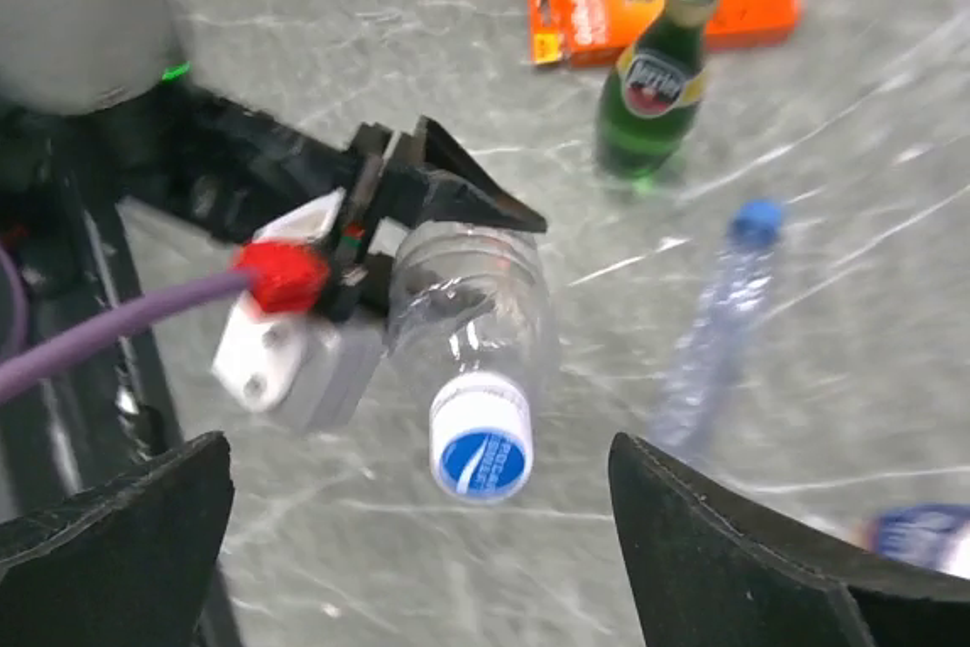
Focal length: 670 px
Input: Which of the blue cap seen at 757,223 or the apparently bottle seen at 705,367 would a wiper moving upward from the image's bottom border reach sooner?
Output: the apparently bottle
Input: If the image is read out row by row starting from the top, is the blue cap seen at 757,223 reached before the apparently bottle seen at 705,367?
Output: yes
